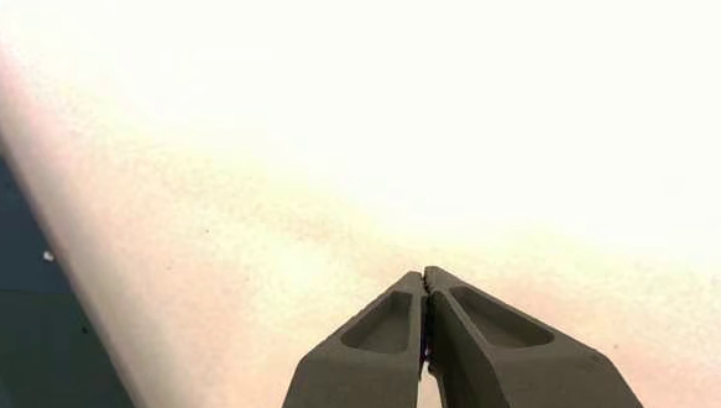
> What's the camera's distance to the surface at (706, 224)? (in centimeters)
26.8
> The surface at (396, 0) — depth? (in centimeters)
32.2
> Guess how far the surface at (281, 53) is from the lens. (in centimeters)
32.2
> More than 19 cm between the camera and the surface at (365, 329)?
Nope
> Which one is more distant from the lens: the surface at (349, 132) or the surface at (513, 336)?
surface at (349, 132)
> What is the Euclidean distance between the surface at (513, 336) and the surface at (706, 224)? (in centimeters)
23.6
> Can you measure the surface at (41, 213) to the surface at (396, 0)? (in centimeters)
24.4
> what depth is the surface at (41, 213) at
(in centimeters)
31.5
